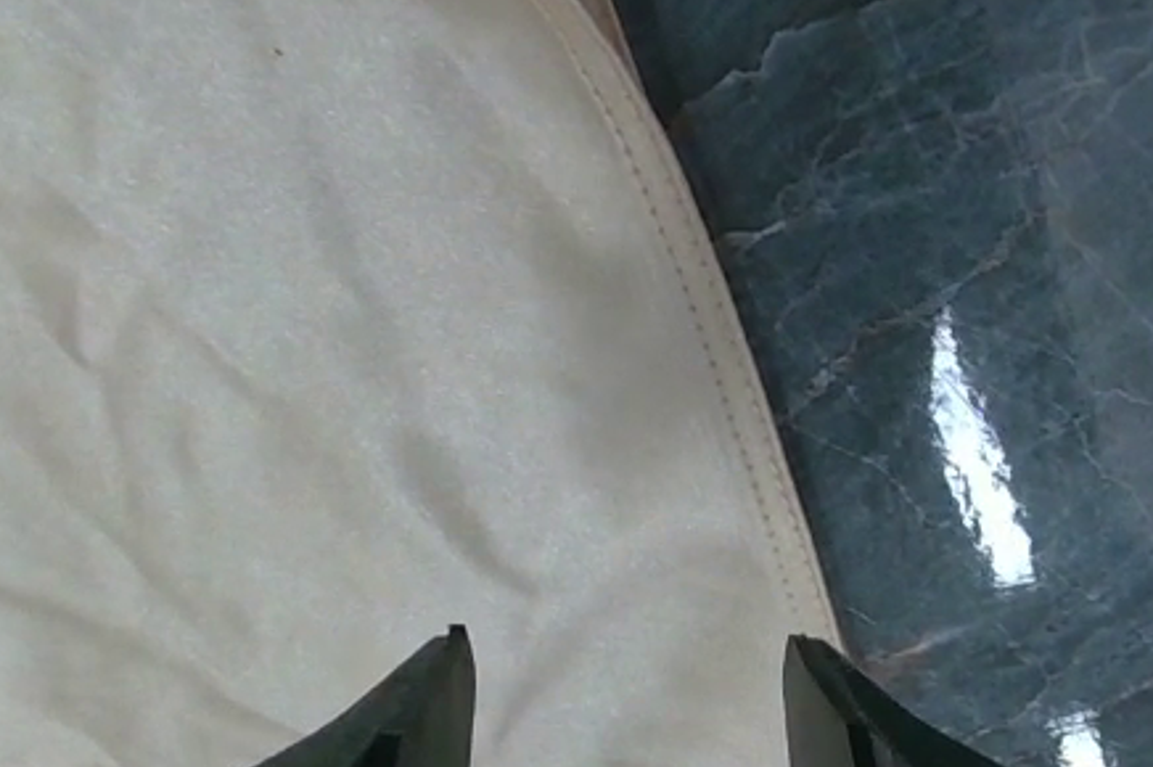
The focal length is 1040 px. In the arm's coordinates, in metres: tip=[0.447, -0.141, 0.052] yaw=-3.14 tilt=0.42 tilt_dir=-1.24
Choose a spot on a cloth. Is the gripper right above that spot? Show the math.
Cloth: at (265, 313)
Spot straight below the gripper: (658, 536)
Gap right in the picture ≈ -0.066 m
Gap up in the picture ≈ 0.038 m
Picture right, in the arm's axes = (cos(yaw), sin(yaw)) = (cos(-3.14), sin(-3.14)) = (-1.000, -0.002)
Picture up, in the arm's axes = (-sin(yaw), cos(yaw)) = (0.002, -1.000)
Move = gap right × picture right + gap up × picture up = -0.066 × (-1.000, -0.002) + 0.038 × (0.002, -1.000) = (0.066, -0.038) m
Goal = tip + move = (0.447, -0.141) + (0.066, -0.038) = (0.513, -0.179) m
Length of the move = √(0.066² + (-0.038)²) = 0.076 m
Lined up (within 0.02 m)? 0.076 ≥ 0.02, so no
